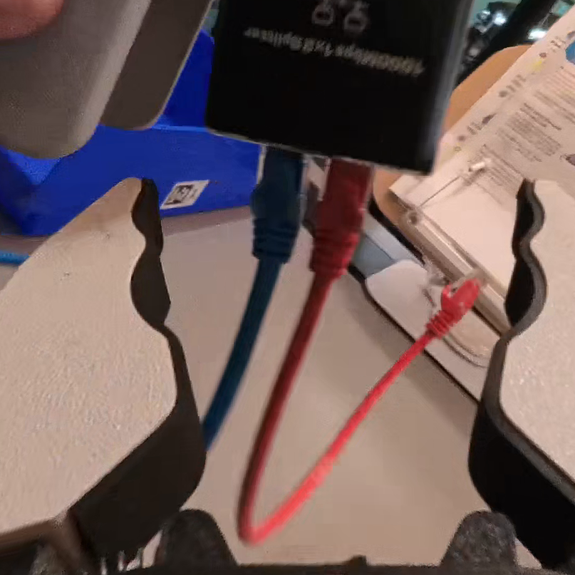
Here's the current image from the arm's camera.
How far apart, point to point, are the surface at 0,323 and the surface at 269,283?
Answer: 6.6 centimetres or so.
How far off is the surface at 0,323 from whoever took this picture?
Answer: Around 9.1 centimetres.
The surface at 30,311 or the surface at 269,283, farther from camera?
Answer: That's the surface at 269,283.
